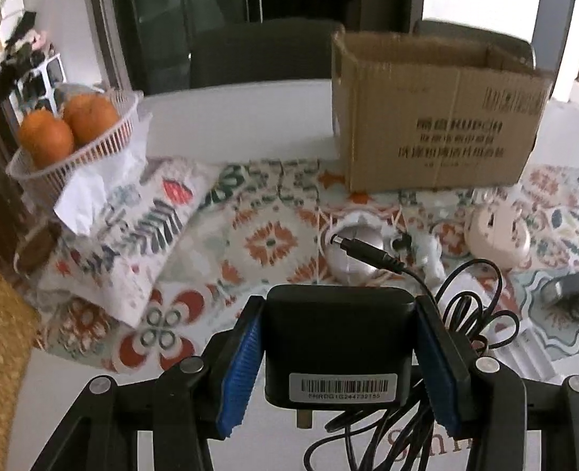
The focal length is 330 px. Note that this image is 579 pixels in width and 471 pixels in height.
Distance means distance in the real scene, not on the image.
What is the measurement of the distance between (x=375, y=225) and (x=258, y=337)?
0.819 feet

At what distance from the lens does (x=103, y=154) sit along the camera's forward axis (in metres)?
0.401

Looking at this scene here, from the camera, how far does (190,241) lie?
13.34 inches

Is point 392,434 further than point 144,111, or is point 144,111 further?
point 144,111

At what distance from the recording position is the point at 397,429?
0.194 meters

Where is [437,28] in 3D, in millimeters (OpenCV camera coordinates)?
(367, -541, 661)

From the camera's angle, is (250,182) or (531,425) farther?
(250,182)

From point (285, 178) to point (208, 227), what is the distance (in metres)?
0.113

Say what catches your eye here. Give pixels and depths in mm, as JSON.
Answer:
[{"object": "black power adapter", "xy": [337, 338], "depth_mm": 102}, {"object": "white basket", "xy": [77, 157], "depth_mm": 365}, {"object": "open cardboard box", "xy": [441, 120], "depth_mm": 286}, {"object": "floral pillow", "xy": [135, 232], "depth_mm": 278}]

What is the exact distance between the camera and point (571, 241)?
276 millimetres

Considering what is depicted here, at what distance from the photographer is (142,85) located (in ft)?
5.072

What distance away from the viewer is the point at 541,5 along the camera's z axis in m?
1.990

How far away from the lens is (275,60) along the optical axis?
2.111 feet

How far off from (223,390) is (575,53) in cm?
321.0

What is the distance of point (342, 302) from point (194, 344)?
19.6cm

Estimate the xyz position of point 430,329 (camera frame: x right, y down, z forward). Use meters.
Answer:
(0.041, 0.029, 0.088)

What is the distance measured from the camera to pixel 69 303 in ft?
0.963

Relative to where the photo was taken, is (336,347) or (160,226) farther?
(160,226)
